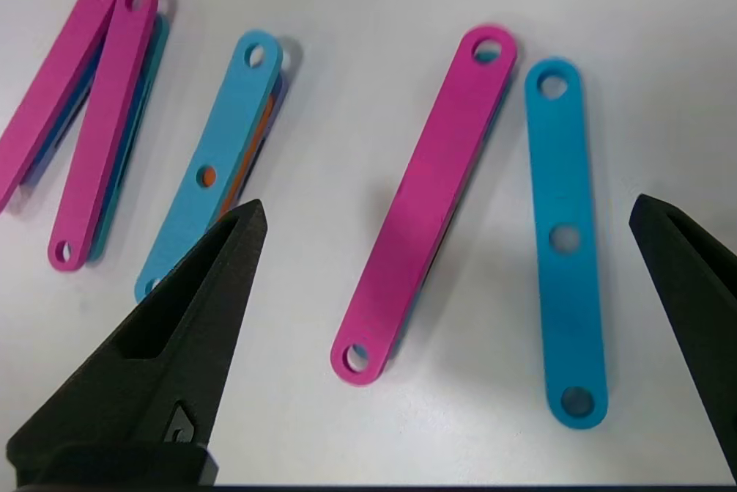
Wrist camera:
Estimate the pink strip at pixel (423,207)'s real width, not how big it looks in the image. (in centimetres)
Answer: 2
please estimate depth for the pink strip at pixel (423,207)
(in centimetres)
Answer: 16
